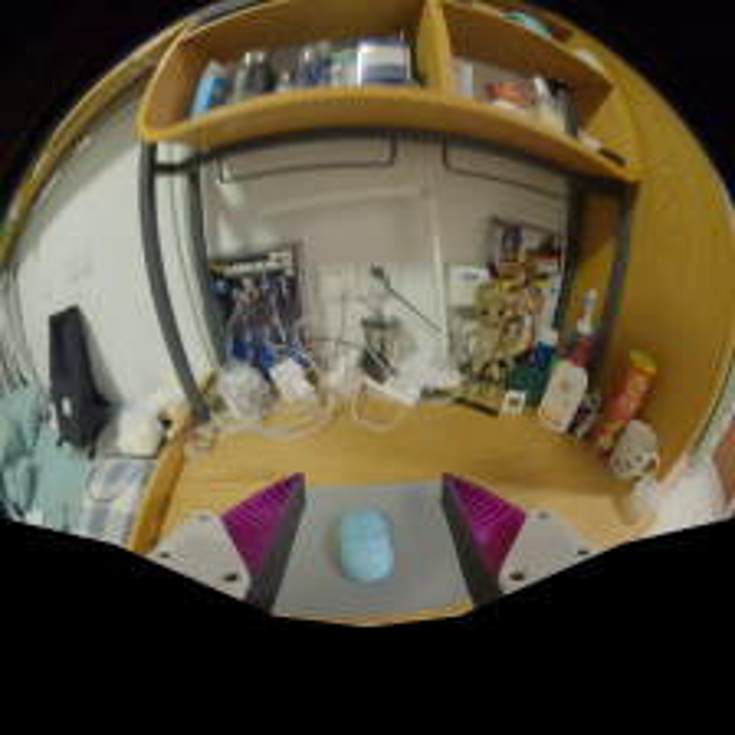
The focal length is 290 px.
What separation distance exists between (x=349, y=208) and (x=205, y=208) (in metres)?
0.327

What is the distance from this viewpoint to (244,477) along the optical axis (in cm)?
43.0

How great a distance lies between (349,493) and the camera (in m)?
0.410

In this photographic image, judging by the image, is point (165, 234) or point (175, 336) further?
point (165, 234)

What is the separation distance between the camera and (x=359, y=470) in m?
0.449

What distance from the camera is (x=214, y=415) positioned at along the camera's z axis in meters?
0.535

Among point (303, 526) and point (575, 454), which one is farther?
point (575, 454)

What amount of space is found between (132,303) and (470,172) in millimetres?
869

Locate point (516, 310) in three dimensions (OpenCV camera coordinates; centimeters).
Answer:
(34.5, -13.1, 59.5)

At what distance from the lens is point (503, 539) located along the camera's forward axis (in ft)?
0.271

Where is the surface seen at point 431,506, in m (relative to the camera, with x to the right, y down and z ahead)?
(0.094, 0.209, 0.385)

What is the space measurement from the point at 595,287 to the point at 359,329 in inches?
23.57

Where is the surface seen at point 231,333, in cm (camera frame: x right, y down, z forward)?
(-30.1, -7.4, 57.9)

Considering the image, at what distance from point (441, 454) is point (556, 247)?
1.711 feet

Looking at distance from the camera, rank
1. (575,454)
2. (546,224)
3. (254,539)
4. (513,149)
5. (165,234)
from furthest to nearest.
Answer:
1. (546,224)
2. (165,234)
3. (575,454)
4. (513,149)
5. (254,539)

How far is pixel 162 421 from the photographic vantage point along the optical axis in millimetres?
619

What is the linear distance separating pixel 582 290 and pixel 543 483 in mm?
488

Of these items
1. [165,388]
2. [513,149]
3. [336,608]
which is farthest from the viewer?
[165,388]

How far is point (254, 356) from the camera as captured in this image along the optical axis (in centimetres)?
61.1

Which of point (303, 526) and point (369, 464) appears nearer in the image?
point (303, 526)

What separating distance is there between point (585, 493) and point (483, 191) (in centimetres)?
64.3

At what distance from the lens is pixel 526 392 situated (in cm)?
55.5

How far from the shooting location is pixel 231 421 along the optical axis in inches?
21.06
